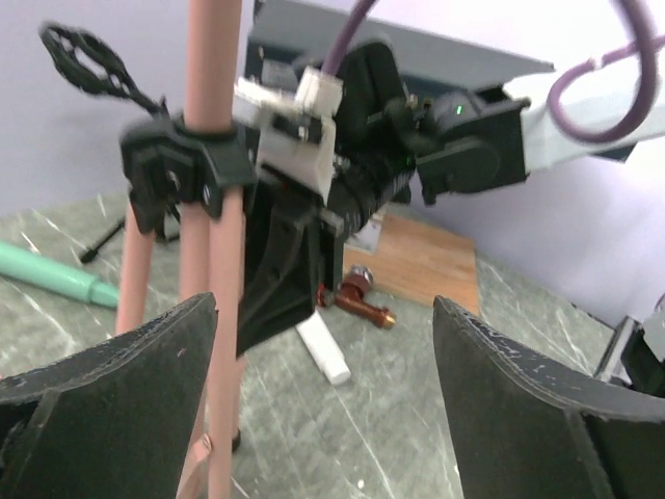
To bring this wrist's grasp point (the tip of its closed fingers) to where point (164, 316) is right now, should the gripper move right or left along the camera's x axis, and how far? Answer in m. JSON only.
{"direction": "left", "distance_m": 0.042}

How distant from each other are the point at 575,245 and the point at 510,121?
57.3 centimetres

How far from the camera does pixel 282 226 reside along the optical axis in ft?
0.838

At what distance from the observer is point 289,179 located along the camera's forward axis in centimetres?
26.3

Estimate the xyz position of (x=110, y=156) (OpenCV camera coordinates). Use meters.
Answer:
(-0.337, -0.142, 0.687)

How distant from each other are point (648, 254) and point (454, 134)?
23.34 inches

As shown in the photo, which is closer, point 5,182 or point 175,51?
point 5,182

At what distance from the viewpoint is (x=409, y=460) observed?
1.468ft

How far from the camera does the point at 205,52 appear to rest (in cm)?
16.7

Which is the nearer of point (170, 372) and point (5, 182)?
point (170, 372)

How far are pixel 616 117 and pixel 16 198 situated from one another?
697 millimetres

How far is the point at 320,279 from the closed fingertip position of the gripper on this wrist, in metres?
0.157

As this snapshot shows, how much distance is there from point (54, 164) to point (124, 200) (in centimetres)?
10.5

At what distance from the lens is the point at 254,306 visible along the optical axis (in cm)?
27.8

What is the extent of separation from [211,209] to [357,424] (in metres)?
0.359

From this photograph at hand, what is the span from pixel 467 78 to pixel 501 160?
0.217 m

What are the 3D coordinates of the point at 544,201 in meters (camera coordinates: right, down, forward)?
(0.374, -0.085, 0.779)

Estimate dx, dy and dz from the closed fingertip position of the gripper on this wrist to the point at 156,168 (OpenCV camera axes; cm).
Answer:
(-6.4, -4.9, 2.3)

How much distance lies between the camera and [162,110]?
518 mm

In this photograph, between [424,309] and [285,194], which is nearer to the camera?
[285,194]

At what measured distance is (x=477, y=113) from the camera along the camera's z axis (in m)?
0.297

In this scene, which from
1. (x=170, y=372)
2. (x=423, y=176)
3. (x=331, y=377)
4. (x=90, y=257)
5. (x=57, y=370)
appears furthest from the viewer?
(x=90, y=257)

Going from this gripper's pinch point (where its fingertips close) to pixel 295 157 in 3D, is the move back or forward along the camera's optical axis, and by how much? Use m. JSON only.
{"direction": "forward", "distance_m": 0.097}

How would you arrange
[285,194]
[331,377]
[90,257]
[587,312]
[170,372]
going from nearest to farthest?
[170,372] < [285,194] < [331,377] < [90,257] < [587,312]

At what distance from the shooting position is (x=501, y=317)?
67.6 centimetres

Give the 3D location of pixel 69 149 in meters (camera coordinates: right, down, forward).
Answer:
(-0.370, -0.141, 0.635)

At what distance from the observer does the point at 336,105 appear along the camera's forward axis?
237mm
